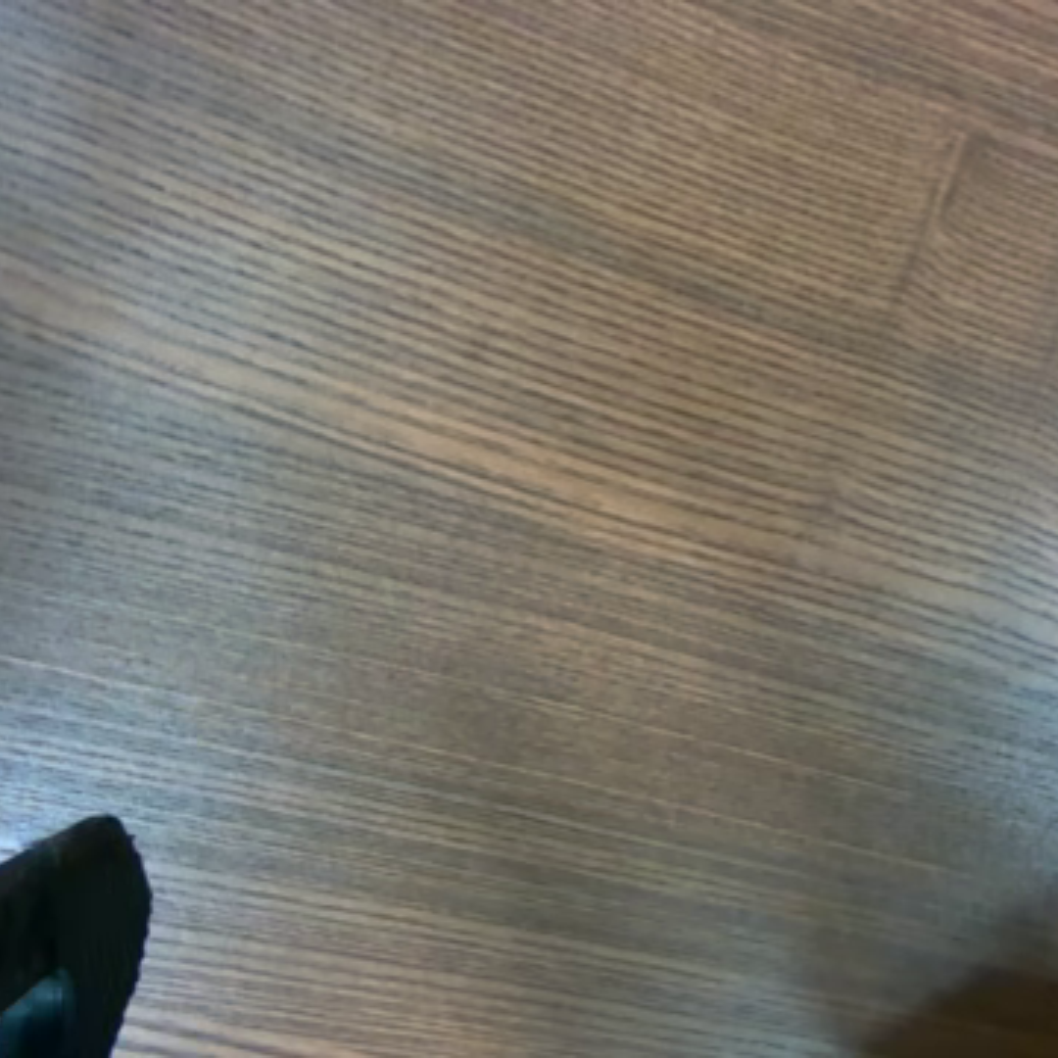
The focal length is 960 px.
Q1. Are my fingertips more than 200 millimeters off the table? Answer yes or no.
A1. no

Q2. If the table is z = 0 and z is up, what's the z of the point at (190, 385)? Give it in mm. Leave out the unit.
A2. 0

